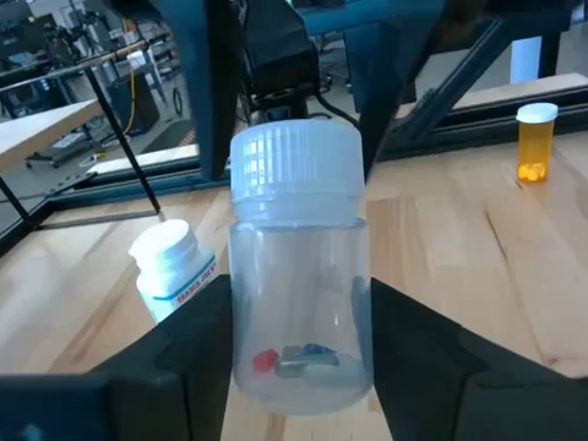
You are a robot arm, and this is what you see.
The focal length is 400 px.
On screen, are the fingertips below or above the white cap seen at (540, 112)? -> Below.
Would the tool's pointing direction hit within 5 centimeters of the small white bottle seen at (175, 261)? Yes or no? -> No.
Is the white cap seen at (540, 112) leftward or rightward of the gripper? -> Right.
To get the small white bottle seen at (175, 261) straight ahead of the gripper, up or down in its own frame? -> Down.
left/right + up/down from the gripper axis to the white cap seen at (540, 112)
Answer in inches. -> 8.2 inches right; 1.3 inches up.
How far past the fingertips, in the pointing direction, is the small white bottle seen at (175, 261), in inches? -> 4.8 inches.
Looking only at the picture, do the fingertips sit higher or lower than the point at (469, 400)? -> Higher.
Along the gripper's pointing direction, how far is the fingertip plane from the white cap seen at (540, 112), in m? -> 0.223 meters.
